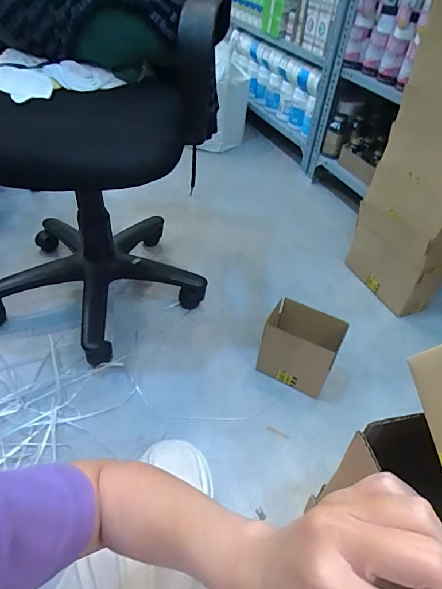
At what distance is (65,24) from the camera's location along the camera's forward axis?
2.350 feet

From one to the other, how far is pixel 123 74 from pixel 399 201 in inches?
28.31

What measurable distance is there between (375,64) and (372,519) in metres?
1.386

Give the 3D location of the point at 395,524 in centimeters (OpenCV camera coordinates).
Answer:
(7.3, 9.5, 16.6)

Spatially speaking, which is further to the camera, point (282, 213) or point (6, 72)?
point (282, 213)

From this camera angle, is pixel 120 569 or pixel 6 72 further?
pixel 6 72

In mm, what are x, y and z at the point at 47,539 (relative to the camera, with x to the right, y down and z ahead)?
(-123, 174, 283)

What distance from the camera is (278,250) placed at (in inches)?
51.59

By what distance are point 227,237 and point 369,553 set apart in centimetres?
120.1

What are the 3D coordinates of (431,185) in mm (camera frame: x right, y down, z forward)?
(491, -255, 931)

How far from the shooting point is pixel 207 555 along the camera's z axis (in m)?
0.239

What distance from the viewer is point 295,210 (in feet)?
5.132

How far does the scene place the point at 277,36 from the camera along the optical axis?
155.0 cm

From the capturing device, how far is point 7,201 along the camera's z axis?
1.319 m

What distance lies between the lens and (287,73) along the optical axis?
1.590 metres

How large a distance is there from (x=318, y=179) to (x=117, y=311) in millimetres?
1029

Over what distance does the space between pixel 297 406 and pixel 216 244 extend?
61.4 centimetres

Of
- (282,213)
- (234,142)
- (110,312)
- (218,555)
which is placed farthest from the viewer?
(234,142)

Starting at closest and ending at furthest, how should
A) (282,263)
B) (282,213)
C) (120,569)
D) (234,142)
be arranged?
(120,569)
(282,263)
(282,213)
(234,142)

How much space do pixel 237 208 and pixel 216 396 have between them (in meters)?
0.893

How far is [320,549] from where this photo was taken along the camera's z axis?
0.557 feet

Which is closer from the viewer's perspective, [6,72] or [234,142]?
[6,72]

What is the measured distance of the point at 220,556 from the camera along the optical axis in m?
0.233
